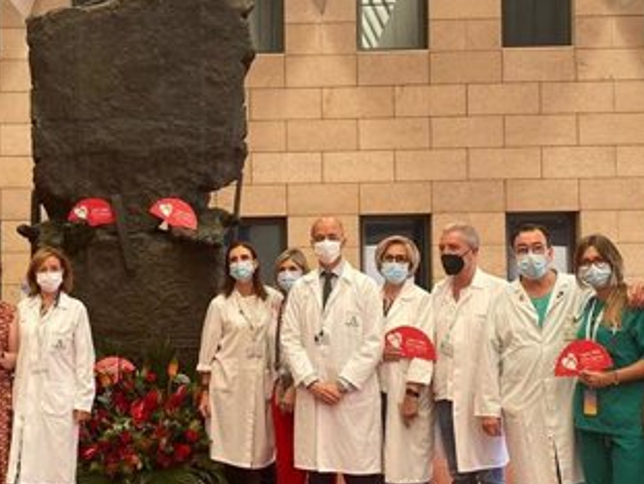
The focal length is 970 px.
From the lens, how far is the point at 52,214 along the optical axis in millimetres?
5602

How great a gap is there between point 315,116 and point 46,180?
6.32 metres

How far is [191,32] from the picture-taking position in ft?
18.4

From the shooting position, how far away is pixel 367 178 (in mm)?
11535

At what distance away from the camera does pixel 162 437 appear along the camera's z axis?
5090 mm

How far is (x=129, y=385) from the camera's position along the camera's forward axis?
17.1 ft

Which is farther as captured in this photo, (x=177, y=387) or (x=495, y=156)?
(x=495, y=156)

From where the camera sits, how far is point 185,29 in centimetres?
561

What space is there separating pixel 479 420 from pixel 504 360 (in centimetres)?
29

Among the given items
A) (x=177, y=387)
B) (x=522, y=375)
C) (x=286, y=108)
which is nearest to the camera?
(x=522, y=375)

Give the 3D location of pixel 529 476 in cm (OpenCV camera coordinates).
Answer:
(89, 102, 427)

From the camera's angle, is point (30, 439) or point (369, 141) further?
point (369, 141)

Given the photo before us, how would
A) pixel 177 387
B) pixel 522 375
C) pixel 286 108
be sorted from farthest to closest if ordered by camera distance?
pixel 286 108, pixel 177 387, pixel 522 375

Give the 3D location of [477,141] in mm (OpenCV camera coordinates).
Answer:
(1806, -1173, 11637)

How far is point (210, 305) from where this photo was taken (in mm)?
5253

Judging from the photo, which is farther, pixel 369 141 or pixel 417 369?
pixel 369 141

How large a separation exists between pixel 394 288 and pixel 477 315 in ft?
1.53

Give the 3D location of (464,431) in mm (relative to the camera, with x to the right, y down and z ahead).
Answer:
(648, 868, 4493)

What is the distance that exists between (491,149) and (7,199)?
5.72 m

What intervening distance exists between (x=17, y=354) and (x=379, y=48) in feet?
26.0

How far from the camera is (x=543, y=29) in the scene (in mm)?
12008

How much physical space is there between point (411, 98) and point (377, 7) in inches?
47.1

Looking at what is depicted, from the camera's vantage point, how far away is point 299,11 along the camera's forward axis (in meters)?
11.6
